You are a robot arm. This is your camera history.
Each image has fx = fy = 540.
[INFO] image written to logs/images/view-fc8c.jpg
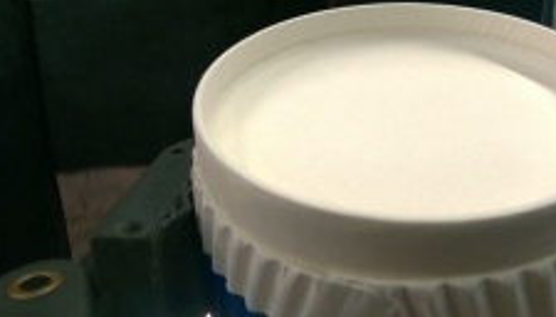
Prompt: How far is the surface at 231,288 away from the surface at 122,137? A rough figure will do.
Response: The distance of the surface at 231,288 from the surface at 122,137 is about 1.3 m.

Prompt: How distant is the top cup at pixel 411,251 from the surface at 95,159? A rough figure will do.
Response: A straight line from the surface at 95,159 to the top cup at pixel 411,251 would be 1.3 m long.

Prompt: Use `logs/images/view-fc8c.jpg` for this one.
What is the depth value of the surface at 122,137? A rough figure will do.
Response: The surface at 122,137 has a depth from the camera of 1.3 m.

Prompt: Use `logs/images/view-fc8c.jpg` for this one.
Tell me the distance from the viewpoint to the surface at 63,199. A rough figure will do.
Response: The depth of the surface at 63,199 is 1.3 m.

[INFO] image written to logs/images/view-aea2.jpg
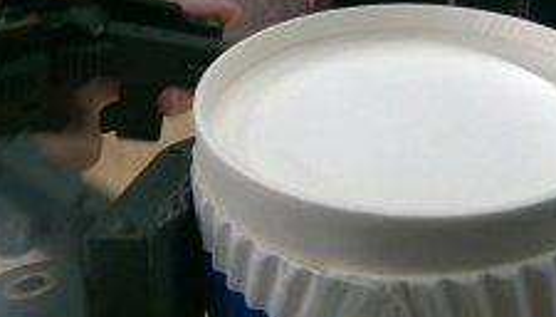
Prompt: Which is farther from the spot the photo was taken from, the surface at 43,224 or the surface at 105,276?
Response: Looking at the surface at 43,224 and the surface at 105,276, the one further back is the surface at 43,224.

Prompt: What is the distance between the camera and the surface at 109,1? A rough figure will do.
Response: The camera's distance to the surface at 109,1 comes out to 0.2 m.

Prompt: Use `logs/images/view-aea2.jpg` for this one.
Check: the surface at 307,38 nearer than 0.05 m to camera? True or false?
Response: false

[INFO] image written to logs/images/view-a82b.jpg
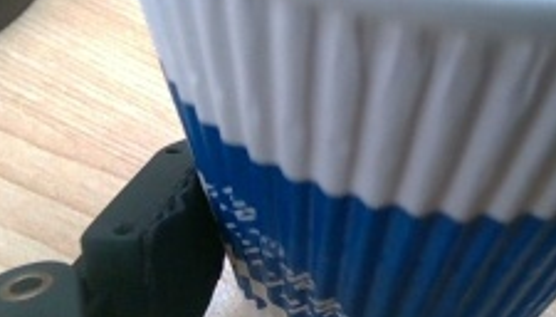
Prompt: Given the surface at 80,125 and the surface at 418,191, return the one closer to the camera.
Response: Of the two, the surface at 80,125 and the surface at 418,191, the one nearest the camera is the surface at 418,191.

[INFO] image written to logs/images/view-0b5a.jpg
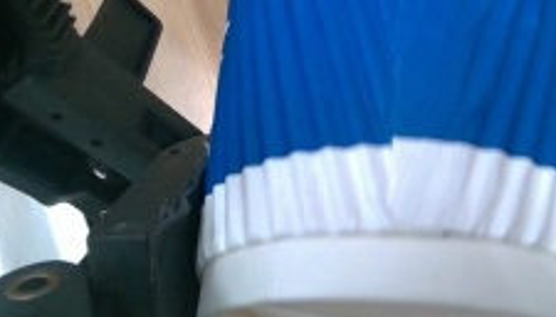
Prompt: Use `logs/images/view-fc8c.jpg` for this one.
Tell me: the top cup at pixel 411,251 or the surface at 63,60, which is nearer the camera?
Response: Depth-wise, of the top cup at pixel 411,251 and the surface at 63,60, the nearer is the top cup at pixel 411,251.

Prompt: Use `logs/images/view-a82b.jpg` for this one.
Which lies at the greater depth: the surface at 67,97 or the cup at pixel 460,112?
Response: Of the two, the surface at 67,97 and the cup at pixel 460,112, the farther is the surface at 67,97.

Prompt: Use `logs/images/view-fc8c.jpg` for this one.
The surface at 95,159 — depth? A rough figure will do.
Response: The surface at 95,159 sits 1.3 m from the camera.

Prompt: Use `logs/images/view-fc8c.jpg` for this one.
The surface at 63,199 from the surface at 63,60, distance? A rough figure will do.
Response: Measured point to point, the surface at 63,199 and the surface at 63,60 are 0.3 m apart.

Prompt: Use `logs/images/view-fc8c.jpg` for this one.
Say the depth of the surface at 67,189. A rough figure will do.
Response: Along the camera's viewing axis, the surface at 67,189 is 1.3 m out.

